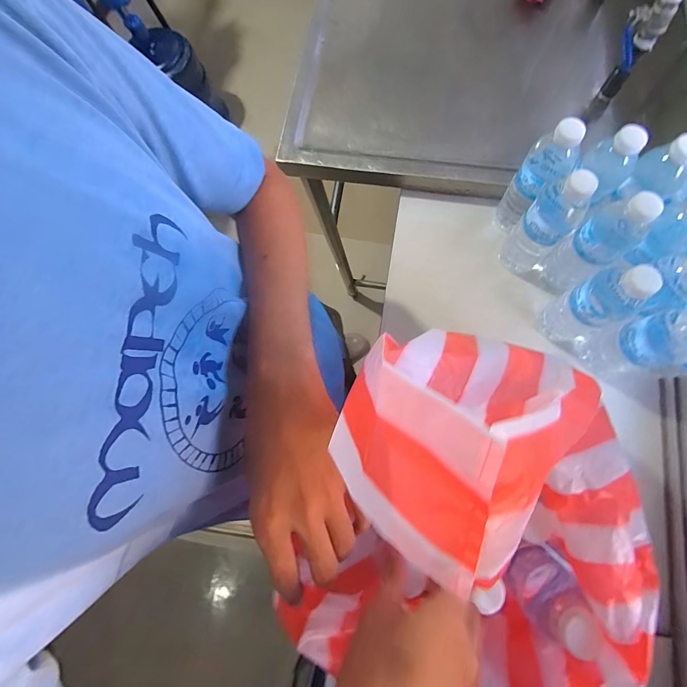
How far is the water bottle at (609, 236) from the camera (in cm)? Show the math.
Edge pixels: (542, 285), (657, 195)
Actual span ≈ 19.7 cm
Apparent span = √((657 − 542)² + (285 − 195)²) = 146 px
Focal length ≈ 360 px
Distance from the camera = focal length × actual span ÷ apparent span = 360 × 19.7 ÷ 146 = 48.6 cm
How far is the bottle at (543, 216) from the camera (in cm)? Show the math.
Edge pixels: (591, 171), (509, 270)
Actual span ≈ 17.6 cm
Apparent span = √((591 − 509)² + (270 − 171)²) = 129 px
Distance from the camera = focal length × actual span ÷ apparent span = 360 × 17.6 ÷ 129 = 49.1 cm
